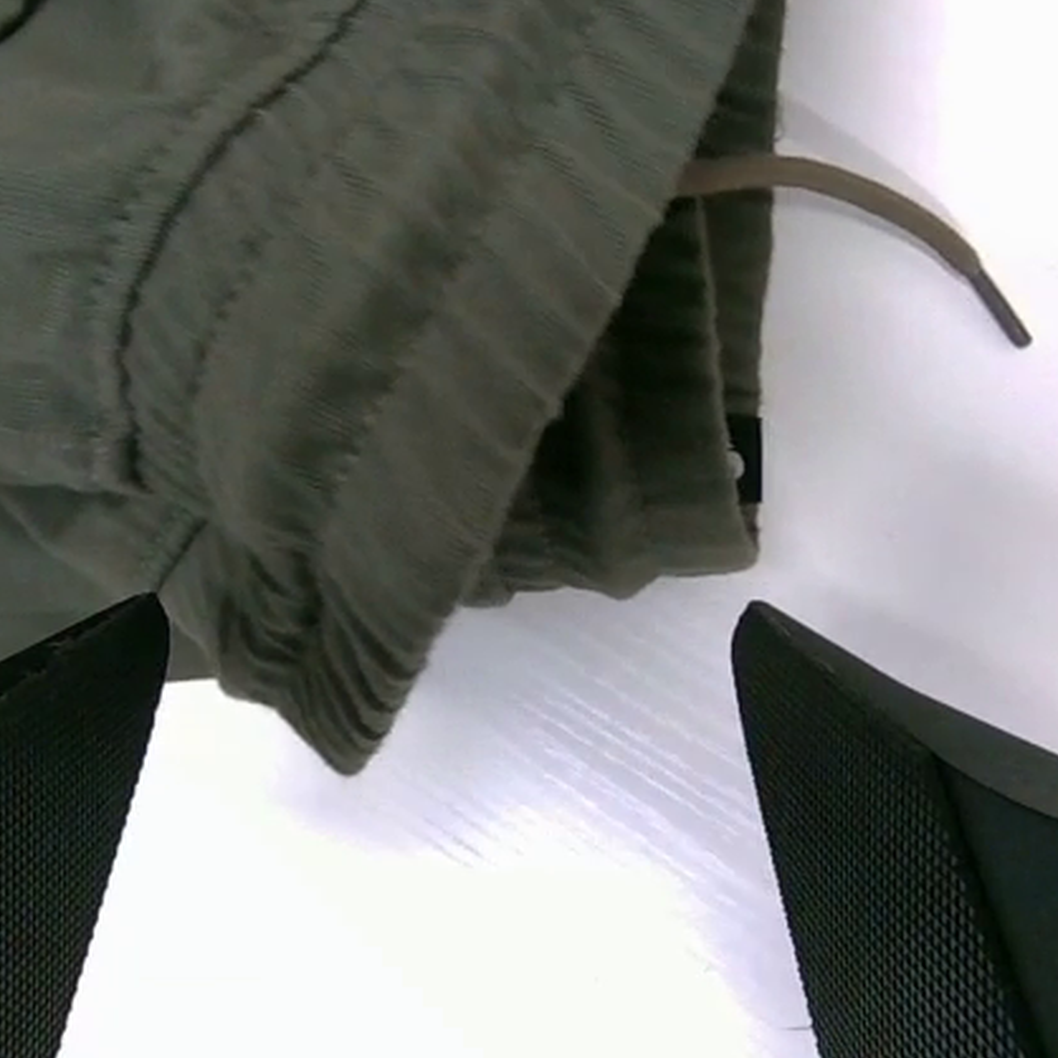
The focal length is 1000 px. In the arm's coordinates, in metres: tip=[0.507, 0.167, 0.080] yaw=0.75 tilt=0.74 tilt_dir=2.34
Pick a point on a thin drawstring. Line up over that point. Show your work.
Thin drawstring: at (730, 173)
Where the gripper would land: (446, 621)
Offset right in the image ≈ 0.048 m
Offset up in the image ≈ 0.071 m
Image right, in the arm's axes = (cos(yaw), sin(yaw)) = (cos(0.75), sin(0.75)) = (0.732, 0.682)
Image up, in the arm's axes = (-sin(yaw), cos(yaw)) = (-0.682, 0.732)
Move = offset right × image right + offset up × image up = 0.048 × (0.732, 0.682) + 0.071 × (-0.682, 0.732) = (-0.013, 0.085) m
New position = tip + move = (0.507, 0.167) + (-0.013, 0.085) = (0.494, 0.252) m
Distance to move = √((-0.013)² + 0.085²) = 0.086 m
Already lined up (within 0.02 m)? 0.086 ≥ 0.02, so no
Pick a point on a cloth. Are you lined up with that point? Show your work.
Cloth: at (117, 267)
Where the gripper would land: (446, 621)
Offset right in the image ≈ -0.044 m
Offset up in the image ≈ 0.051 m
Image right, in the arm's axes = (cos(yaw), sin(yaw)) = (cos(0.75), sin(0.75)) = (0.732, 0.682)
Image up, in the arm's axes = (-sin(yaw), cos(yaw)) = (-0.682, 0.732)
Move = offset right × image right + offset up × image up = -0.044 × (0.732, 0.682) + 0.051 × (-0.682, 0.732) = (-0.067, 0.007) m
New position = tip + move = (0.507, 0.167) + (-0.067, 0.007) = (0.440, 0.174) m
Distance to move = √((-0.067)² + 0.007²) = 0.067 m
Lined up (within 0.02 m)? 0.067 ≥ 0.02, so no
